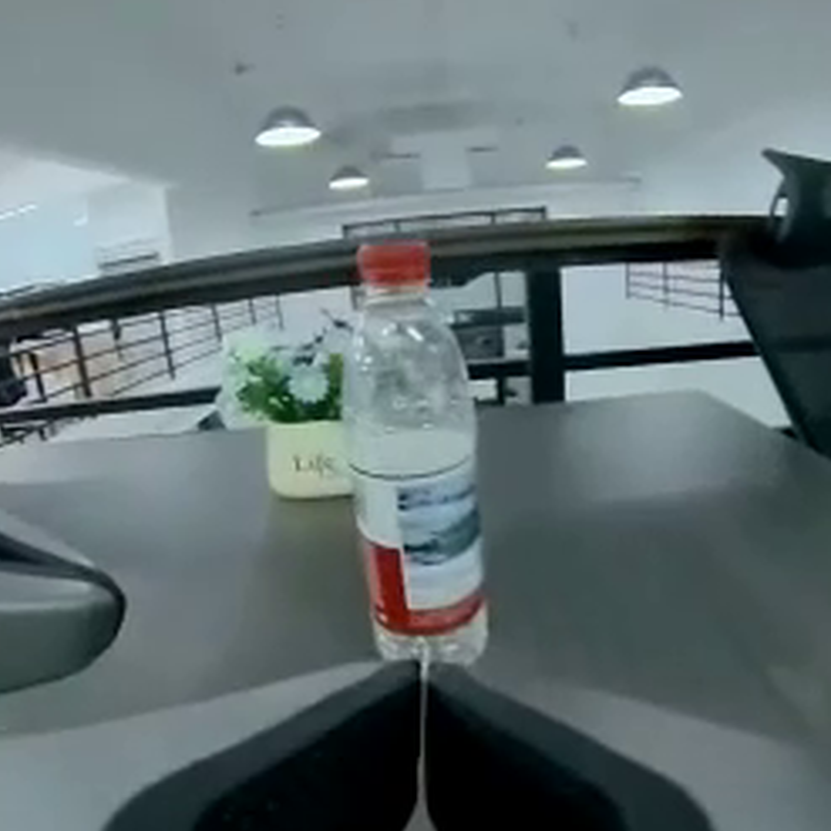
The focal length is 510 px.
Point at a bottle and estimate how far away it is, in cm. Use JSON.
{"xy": [412, 452], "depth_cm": 20.5}
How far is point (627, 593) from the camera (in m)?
0.301
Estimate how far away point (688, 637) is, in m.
0.255
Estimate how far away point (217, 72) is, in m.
3.593
